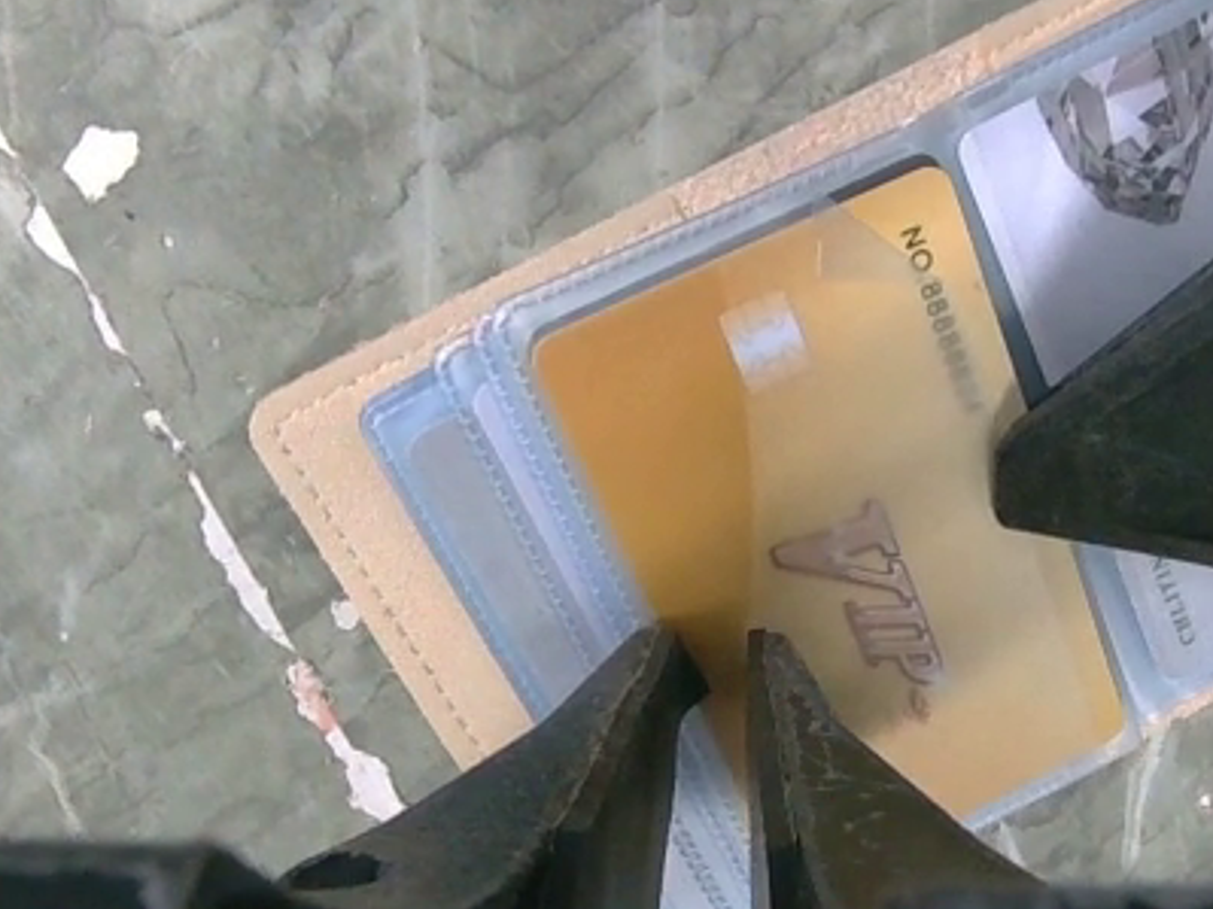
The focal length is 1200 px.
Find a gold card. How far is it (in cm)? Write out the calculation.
Position in the image: (779, 418)
Edge pixels: (730, 252), (984, 808)
Size in the image = sqrt((984 - 730)^2 + (808 - 252)^2) = 611 px
True size ≈ 8.8 cm
Depth = focal length * true size / size in the image = 1200 * 8.8 / 611 = 17.3 cm
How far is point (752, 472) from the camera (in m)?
0.159
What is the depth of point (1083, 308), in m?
0.165
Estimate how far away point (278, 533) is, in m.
0.149
